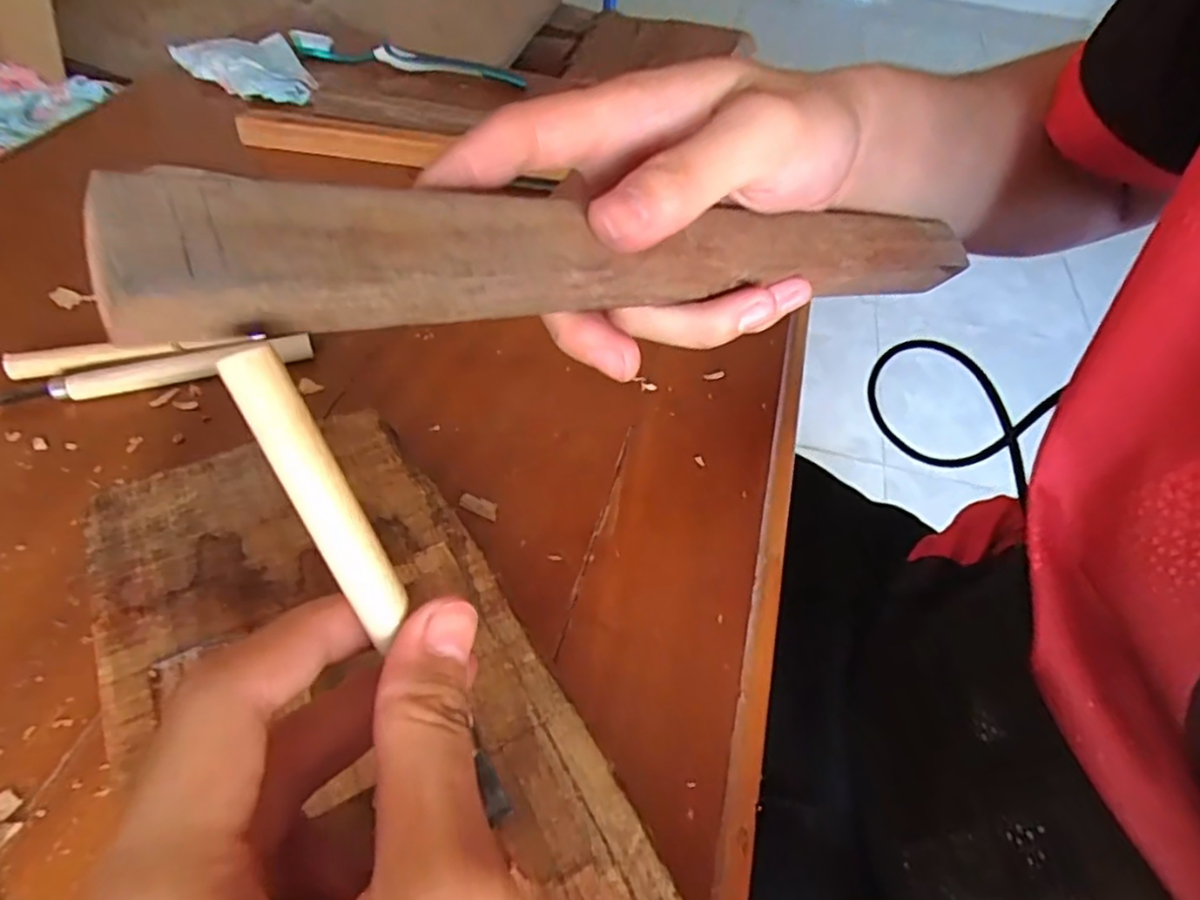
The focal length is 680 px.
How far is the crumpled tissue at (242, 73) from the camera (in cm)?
53.1
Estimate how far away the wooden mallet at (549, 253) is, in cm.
20.9
